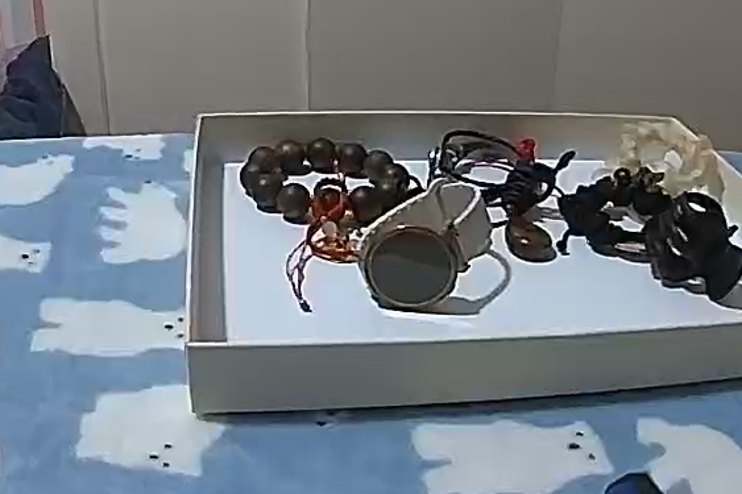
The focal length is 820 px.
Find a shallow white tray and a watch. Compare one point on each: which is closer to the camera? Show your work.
Shallow white tray: pixel (521, 361), depth ≈ 30.8 cm
Watch: pixel (415, 262), depth ≈ 36.5 cm
Depths: 30.8 < 36.5
Closer to the camera: shallow white tray
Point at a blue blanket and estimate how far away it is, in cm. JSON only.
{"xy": [323, 432], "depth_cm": 31.0}
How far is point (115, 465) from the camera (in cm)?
29.5
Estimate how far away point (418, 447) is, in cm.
30.2
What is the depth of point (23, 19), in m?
1.761
